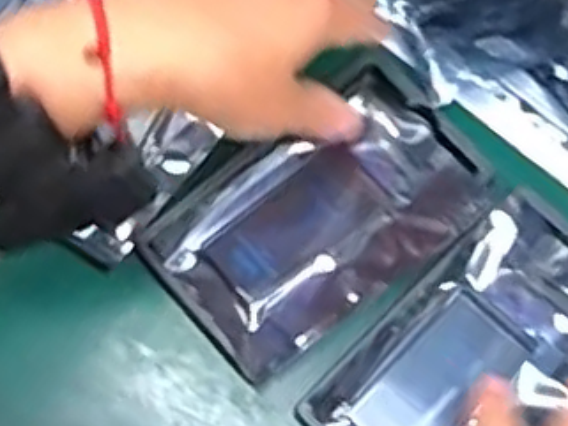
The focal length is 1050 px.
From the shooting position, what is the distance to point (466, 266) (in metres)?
0.503

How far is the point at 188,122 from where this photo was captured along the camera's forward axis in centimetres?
52.5

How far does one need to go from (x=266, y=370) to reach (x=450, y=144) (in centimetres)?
14.6

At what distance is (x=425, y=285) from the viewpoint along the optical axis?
50.0cm

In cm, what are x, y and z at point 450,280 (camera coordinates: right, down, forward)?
(8.0, 3.2, 50.4)

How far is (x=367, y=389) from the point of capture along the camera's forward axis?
48.7 centimetres

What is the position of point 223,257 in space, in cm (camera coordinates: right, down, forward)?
(-2.9, 2.1, 50.6)

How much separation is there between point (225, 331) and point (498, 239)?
0.138 m

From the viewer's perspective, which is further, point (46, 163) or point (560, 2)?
point (560, 2)

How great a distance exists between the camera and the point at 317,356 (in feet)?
1.610

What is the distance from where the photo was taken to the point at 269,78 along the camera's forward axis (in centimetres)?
41.8

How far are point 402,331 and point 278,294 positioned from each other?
6.1 centimetres

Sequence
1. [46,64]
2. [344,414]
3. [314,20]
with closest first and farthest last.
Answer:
[46,64] < [314,20] < [344,414]

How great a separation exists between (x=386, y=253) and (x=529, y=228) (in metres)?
0.071

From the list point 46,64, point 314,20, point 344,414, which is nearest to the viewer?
point 46,64

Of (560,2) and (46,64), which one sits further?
(560,2)

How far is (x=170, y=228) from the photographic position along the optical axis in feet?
1.662

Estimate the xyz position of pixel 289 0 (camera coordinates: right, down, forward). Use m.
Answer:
(0.002, -0.083, 0.416)

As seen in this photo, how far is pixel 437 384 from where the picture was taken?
488 mm

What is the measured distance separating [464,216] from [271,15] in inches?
6.04

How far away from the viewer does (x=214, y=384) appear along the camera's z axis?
48.9 cm

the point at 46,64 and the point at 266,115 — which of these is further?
the point at 266,115

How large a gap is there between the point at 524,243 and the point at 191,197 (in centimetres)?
16.3
